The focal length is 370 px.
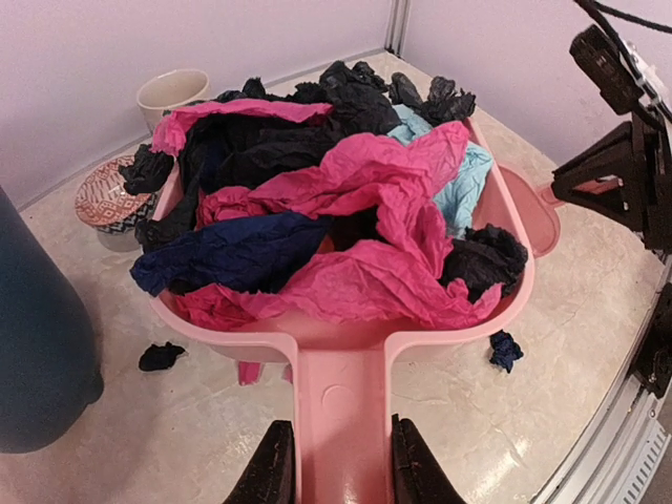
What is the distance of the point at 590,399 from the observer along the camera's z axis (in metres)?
0.33

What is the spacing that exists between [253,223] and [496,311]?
0.08m

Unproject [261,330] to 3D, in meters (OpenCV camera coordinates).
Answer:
(-0.022, 0.023, 0.106)

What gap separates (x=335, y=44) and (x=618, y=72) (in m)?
0.65

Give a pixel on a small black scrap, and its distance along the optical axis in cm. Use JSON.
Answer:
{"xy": [160, 357], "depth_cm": 33.3}

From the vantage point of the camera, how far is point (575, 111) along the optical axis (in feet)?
1.75

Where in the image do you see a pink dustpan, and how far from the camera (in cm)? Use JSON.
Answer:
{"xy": [504, 305], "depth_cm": 11.0}

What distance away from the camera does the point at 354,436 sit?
80 mm

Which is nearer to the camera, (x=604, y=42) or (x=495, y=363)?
(x=604, y=42)

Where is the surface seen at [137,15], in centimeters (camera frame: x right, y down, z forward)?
(-28.9, -34.3, 40.4)

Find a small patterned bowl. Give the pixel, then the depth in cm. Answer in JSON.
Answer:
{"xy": [105, 195], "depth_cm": 43.0}

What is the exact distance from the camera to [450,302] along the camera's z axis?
104mm

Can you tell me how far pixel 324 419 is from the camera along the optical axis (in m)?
0.08

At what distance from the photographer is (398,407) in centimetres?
32.9

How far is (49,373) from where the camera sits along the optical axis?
0.730ft

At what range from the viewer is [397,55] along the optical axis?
79.7 cm

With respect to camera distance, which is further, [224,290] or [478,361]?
[478,361]

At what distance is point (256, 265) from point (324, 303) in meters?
0.03

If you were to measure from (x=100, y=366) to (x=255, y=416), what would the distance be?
0.18 m

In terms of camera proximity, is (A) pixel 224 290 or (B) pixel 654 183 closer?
(A) pixel 224 290

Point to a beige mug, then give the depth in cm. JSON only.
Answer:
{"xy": [173, 90], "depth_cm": 41.2}
